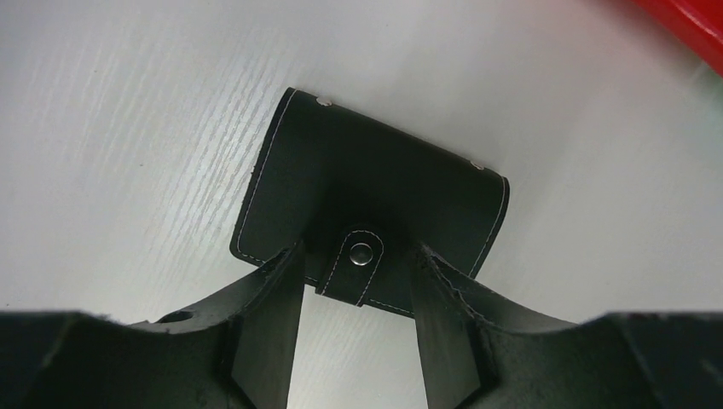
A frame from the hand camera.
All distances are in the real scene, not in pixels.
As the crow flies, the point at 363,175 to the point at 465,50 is 72 mm.
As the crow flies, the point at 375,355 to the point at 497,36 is 163 mm.
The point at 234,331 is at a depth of 67 mm.
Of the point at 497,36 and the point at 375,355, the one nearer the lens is the point at 497,36.
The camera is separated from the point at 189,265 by 175 mm.
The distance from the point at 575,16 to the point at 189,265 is 208 mm.
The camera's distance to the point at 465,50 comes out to 160 mm.
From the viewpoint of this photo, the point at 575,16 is 159 mm away.
